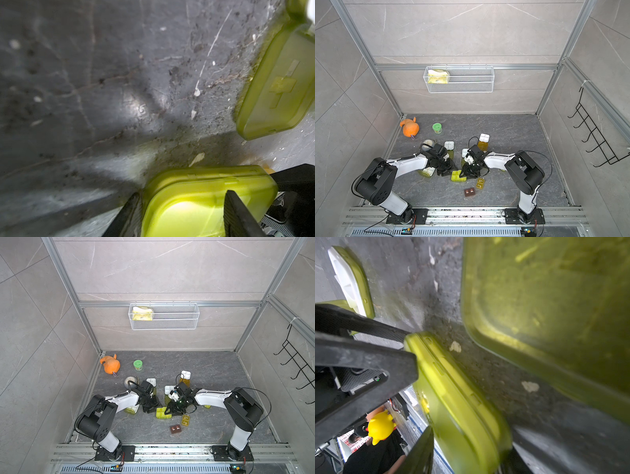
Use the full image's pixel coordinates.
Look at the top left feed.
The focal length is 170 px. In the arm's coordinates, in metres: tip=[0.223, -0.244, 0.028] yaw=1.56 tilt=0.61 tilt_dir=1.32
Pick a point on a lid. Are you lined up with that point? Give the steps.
Lid: pixel (190, 215)
Where the gripper would land if lowered vertically: (183, 203)
Error right in the image: about 0.001 m
Error up in the image: about -0.004 m
Image right, in the arm's axes = (cos(yaw), sin(yaw)) = (cos(1.56), sin(1.56)) = (0.011, 1.000)
Image up, in the arm's axes = (-sin(yaw), cos(yaw)) = (-1.000, 0.011)
Move = error right * image right + error up * image up = 0.001 * (0.011, 1.000) + (-0.004) * (-1.000, 0.011) = (0.004, 0.001) m
Goal = tip + move = (0.223, -0.244) + (0.004, 0.001) = (0.227, -0.243) m
Length of the move = sqrt(0.004^2 + 0.001^2) = 0.004 m
Lined up (within 0.02 m)? 0.004 < 0.02, so yes
